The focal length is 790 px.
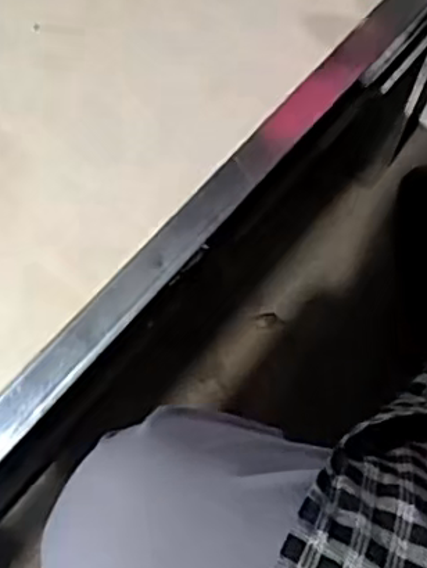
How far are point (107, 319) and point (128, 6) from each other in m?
0.23

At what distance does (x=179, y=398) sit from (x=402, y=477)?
0.50 metres

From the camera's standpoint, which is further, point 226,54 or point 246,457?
point 226,54

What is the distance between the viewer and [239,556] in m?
0.34

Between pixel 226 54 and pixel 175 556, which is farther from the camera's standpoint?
pixel 226 54

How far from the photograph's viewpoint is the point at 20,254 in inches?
17.57

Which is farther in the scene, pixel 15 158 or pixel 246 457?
pixel 15 158

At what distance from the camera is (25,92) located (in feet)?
1.62

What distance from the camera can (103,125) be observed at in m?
0.48

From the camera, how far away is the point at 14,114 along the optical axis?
483 mm

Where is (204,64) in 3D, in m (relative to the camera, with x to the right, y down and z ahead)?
(-0.006, -0.143, 0.509)

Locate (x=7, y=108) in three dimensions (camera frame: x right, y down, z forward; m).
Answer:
(-0.127, -0.108, 0.486)

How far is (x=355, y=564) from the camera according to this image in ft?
1.15

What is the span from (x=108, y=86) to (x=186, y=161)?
0.246 feet

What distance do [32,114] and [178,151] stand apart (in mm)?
93

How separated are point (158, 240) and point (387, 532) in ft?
0.65

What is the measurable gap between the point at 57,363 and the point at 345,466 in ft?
0.52

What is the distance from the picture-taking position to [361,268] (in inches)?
40.16

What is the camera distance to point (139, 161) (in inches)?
18.78

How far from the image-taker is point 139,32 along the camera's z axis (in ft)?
1.70

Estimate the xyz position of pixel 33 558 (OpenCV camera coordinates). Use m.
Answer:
(-0.182, 0.279, 0.818)
